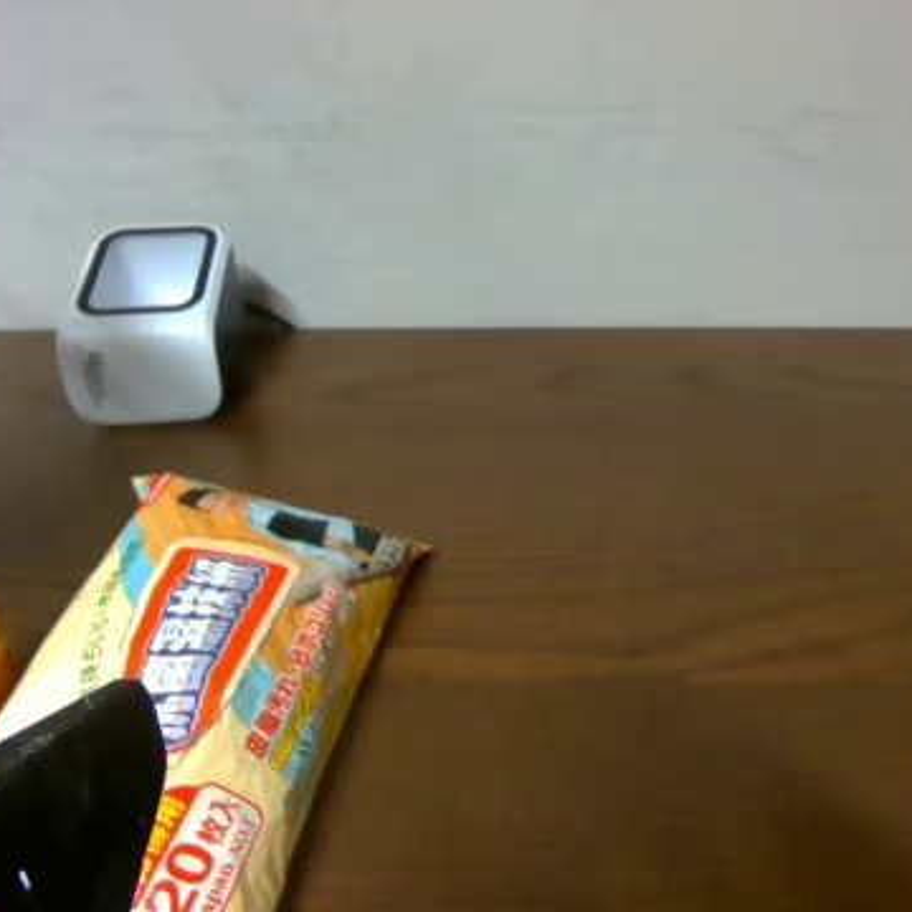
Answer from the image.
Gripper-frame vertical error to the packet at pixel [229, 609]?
Down: 8.9 centimeters.
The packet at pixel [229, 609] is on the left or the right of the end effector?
Left.
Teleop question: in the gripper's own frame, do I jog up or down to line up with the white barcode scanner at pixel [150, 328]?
Down.
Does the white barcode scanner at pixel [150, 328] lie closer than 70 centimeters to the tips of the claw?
Yes.
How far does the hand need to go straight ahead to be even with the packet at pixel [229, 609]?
15.3 centimeters.
